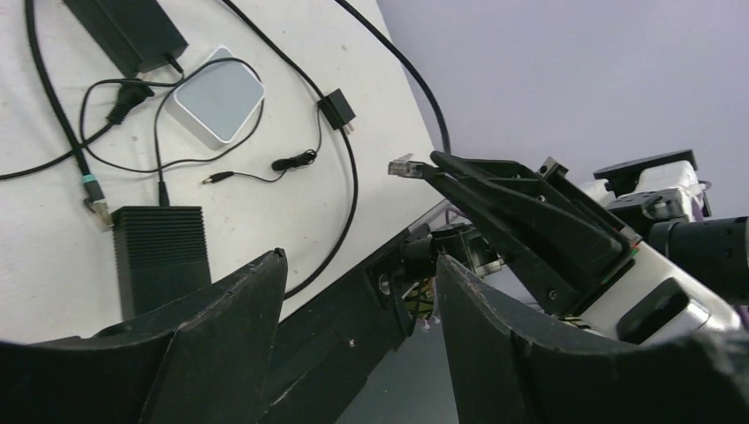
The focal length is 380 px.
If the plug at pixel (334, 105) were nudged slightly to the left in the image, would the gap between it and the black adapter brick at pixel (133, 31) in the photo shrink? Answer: yes
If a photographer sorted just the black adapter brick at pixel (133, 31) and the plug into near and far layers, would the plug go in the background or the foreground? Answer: the background
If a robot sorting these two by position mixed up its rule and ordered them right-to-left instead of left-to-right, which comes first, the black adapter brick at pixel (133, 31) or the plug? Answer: the plug
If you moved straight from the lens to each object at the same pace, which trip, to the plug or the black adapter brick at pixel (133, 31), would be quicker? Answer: the black adapter brick
